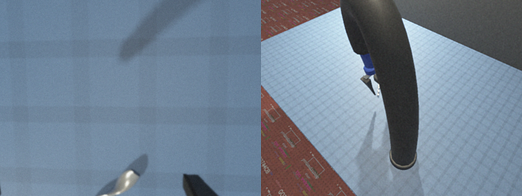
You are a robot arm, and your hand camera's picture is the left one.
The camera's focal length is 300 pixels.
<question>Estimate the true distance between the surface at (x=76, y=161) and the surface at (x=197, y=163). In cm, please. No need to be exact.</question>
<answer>6 cm</answer>
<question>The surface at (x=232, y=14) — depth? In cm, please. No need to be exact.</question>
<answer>15 cm</answer>
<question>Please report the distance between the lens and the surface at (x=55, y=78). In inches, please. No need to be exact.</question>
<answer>6 in</answer>
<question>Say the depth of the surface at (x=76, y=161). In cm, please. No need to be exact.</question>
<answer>16 cm</answer>
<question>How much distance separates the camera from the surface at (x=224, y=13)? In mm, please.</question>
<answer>147 mm</answer>
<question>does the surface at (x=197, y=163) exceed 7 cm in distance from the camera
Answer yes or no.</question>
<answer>yes</answer>
